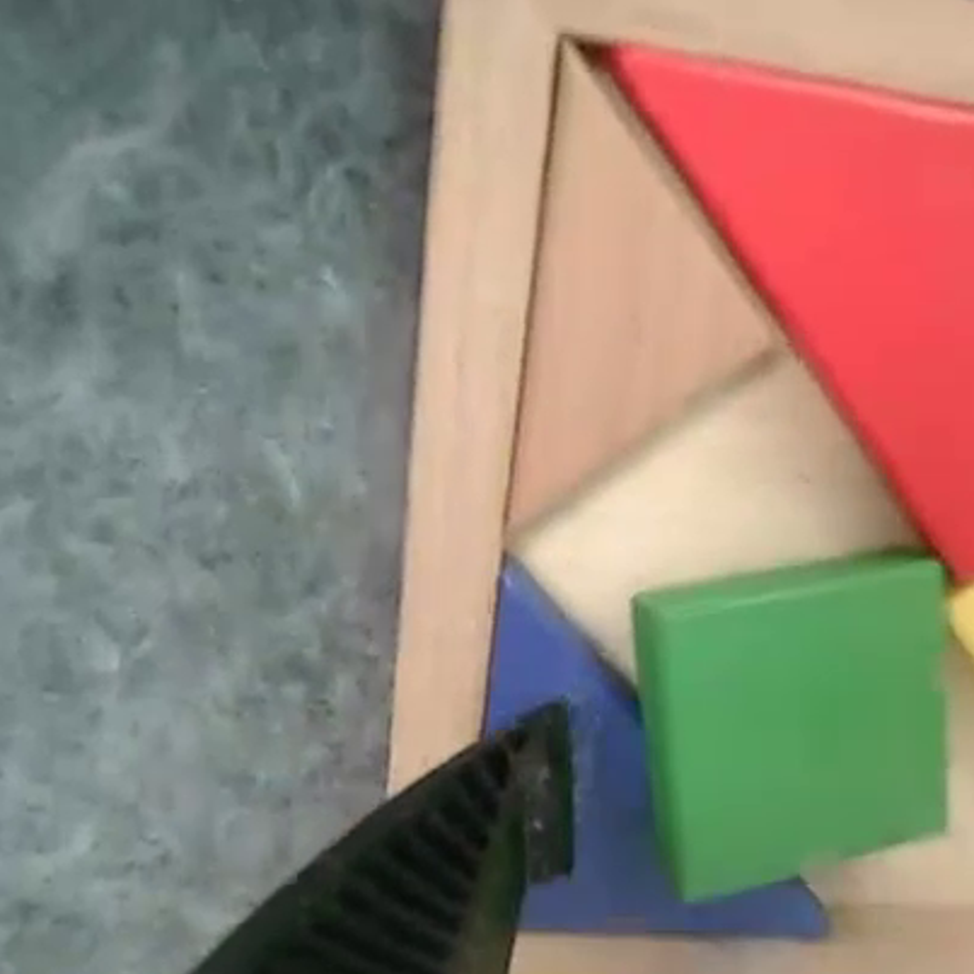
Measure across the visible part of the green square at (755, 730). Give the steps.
Actual size ≈ 3.6 cm
Edges: (649, 744), (943, 706)
Size in pixels = √((943 − 649)² + (744 − 706)²) = 296 px
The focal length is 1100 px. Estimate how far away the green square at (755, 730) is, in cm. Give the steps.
Depth = focal length × actual size ÷ size in pixels = 1100 × 3.6 ÷ 296 = 13.4 cm
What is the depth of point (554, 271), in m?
0.12
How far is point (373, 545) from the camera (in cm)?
13.3
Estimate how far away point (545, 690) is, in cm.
13.3
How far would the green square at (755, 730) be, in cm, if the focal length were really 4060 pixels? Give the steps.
Depth = focal length × actual size ÷ size in pixels = 4060 × 3.6 ÷ 296 = 49.4 cm
